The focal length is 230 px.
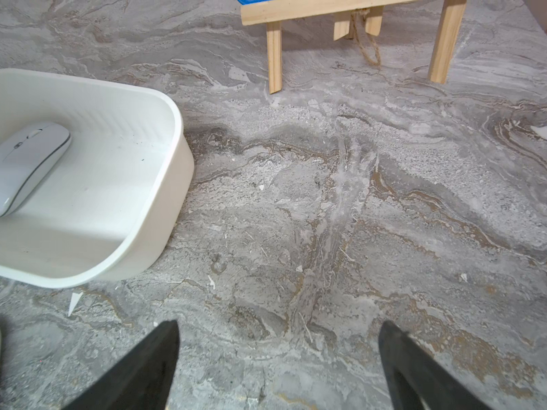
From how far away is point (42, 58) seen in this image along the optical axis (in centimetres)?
35.1

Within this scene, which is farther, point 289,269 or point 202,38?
point 202,38

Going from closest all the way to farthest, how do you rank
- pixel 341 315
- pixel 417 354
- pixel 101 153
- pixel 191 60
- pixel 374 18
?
pixel 417 354
pixel 341 315
pixel 374 18
pixel 101 153
pixel 191 60

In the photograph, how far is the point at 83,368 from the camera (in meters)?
0.194

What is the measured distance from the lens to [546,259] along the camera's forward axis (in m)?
0.201

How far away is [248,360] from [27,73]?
1.097ft

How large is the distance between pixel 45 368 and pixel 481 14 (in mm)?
641

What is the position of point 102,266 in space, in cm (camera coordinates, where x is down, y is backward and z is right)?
(3.8, -15.6, -11.4)

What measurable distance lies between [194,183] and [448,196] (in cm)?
26.5

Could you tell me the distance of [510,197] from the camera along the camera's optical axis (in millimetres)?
223

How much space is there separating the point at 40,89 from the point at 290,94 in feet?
0.883

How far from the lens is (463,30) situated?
12.43 inches

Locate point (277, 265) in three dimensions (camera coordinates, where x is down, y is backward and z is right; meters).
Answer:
(0.052, -0.214, 0.003)

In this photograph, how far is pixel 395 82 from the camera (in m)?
0.287

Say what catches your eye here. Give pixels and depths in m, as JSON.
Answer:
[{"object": "white mouse", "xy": [17, 166], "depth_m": 0.241}]

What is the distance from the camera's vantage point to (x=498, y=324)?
0.608ft

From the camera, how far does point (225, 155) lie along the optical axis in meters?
0.262

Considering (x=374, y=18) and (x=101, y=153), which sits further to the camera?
(x=101, y=153)
